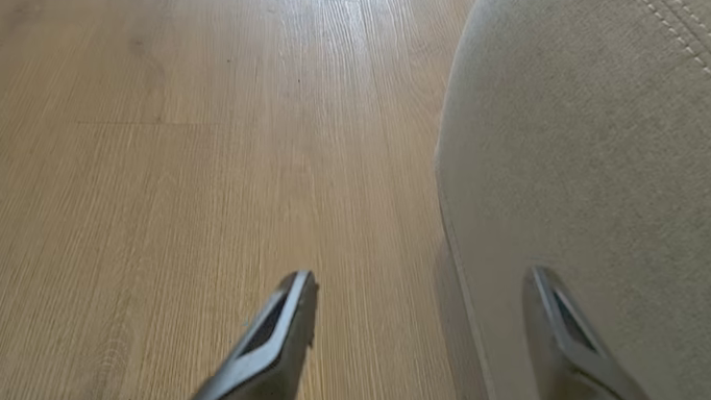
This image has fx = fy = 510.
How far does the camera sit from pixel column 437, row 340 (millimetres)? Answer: 438 millimetres
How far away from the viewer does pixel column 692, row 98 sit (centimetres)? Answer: 15.9 centimetres
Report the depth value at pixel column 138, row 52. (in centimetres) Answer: 68.0 centimetres
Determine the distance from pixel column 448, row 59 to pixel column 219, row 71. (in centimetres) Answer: 30.2 centimetres
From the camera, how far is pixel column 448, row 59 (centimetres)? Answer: 70.5 centimetres
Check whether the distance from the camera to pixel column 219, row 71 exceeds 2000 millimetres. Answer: no
